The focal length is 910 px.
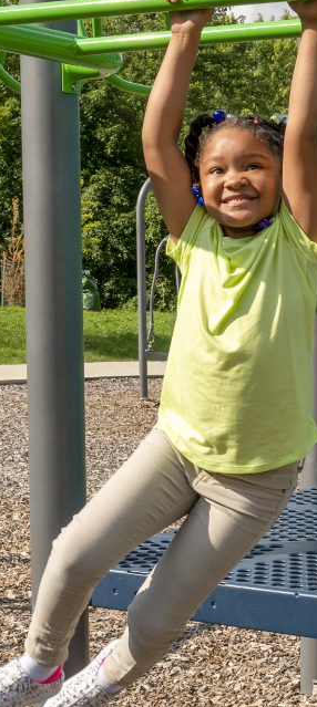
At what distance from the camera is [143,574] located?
205 centimetres

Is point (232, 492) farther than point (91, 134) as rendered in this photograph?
No

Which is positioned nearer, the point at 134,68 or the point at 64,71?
the point at 64,71

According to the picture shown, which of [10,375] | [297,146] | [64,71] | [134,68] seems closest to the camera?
[297,146]

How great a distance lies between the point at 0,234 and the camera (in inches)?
868

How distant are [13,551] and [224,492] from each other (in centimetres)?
319

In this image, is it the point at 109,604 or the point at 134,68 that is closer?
the point at 109,604

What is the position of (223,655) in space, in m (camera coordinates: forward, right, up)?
(3.61, 0.25, -1.18)

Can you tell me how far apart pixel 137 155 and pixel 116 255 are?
273cm

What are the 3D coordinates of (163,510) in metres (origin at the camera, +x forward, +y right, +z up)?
(1.80, 0.01, -0.31)

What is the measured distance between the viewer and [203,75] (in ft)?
72.5

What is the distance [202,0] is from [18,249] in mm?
16123

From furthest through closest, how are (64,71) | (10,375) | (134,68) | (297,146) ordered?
1. (134,68)
2. (10,375)
3. (64,71)
4. (297,146)

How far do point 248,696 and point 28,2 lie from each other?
7.83 feet

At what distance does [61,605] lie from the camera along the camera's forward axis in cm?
184

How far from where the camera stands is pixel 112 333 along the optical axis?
52.2 ft

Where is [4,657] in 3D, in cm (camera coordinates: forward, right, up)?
(354, -59, -117)

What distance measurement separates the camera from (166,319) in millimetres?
17600

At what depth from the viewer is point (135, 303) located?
22056 mm

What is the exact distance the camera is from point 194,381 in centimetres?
183

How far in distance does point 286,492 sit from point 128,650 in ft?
1.50

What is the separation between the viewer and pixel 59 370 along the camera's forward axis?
2.16 meters

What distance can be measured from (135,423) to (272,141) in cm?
627
